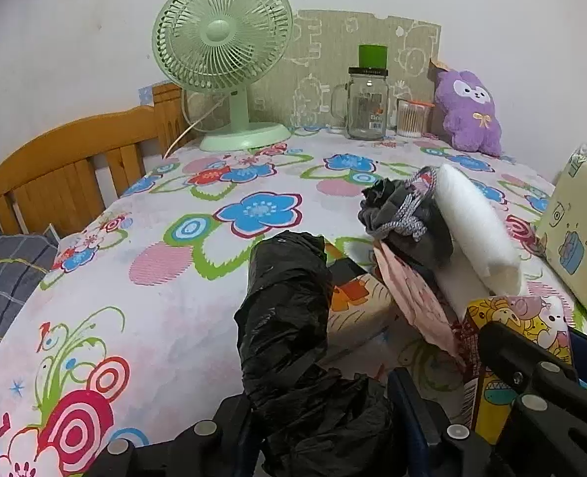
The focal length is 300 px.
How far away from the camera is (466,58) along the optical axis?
542 millimetres

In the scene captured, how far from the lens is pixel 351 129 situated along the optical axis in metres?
0.53

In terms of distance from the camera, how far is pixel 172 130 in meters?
0.62

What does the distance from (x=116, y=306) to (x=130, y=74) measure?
656mm

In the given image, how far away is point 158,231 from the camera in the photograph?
0.887ft

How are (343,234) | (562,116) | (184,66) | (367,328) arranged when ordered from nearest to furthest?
(367,328), (343,234), (184,66), (562,116)

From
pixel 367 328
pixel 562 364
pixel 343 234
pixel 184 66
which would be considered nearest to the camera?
pixel 562 364

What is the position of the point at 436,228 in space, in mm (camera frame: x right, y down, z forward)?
(79, -7, 157)

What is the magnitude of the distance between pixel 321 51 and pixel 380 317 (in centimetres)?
62.5

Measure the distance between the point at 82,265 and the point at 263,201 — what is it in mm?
190

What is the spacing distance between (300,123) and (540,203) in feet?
1.67

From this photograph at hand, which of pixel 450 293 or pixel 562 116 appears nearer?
pixel 450 293

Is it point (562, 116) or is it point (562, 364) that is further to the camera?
point (562, 116)

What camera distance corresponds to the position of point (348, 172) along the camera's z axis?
37.2 cm

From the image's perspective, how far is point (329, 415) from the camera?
76mm

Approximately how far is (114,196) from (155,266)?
25.59 inches

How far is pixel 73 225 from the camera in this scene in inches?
29.09

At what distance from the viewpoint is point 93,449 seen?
96mm

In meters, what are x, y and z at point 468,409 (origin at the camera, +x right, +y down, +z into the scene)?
(0.072, 0.069, 0.096)

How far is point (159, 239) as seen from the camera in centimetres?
25.6

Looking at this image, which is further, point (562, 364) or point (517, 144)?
point (517, 144)

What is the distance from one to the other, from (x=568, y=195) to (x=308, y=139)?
446 millimetres

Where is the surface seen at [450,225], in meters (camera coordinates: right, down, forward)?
(0.076, -0.009, 0.136)
